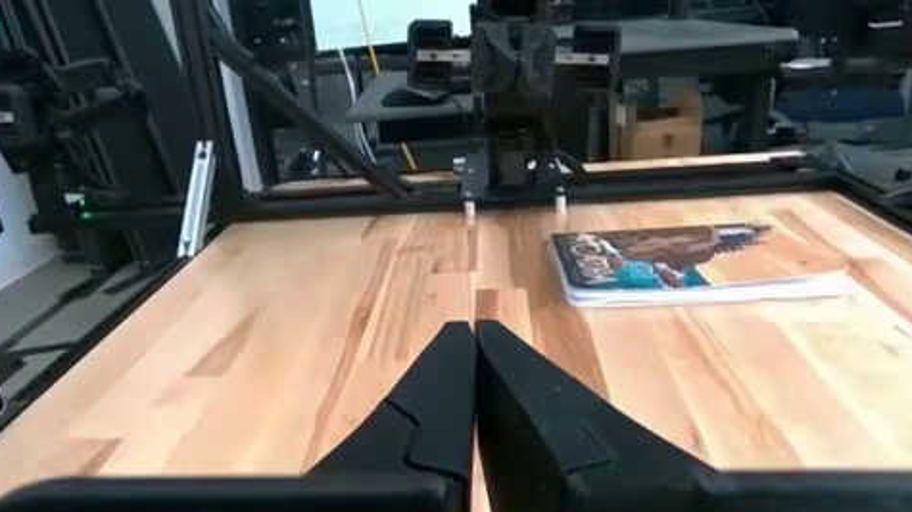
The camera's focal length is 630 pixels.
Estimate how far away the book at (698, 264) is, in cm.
55.4
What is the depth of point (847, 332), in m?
0.432
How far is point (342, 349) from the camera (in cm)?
47.5
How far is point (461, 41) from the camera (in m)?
0.566
